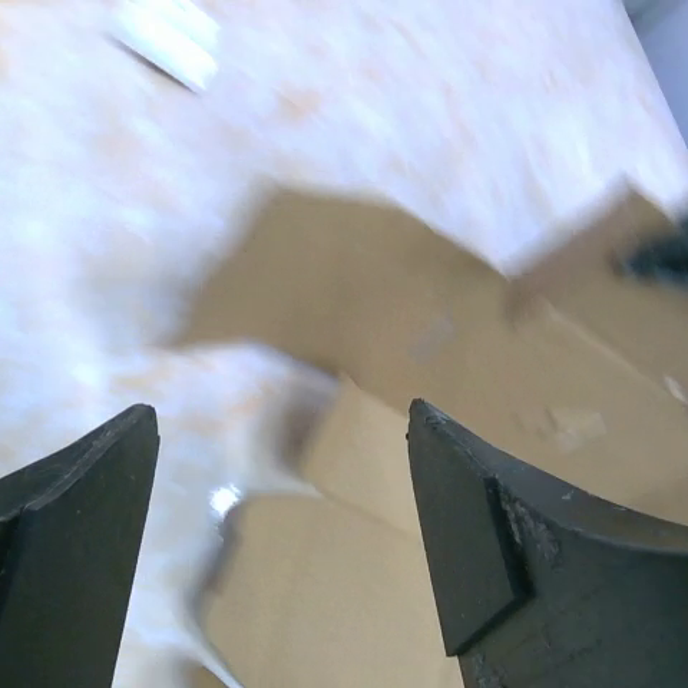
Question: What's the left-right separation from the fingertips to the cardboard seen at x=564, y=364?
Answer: Right: 13.3 cm

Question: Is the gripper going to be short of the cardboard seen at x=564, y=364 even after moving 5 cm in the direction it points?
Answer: Yes

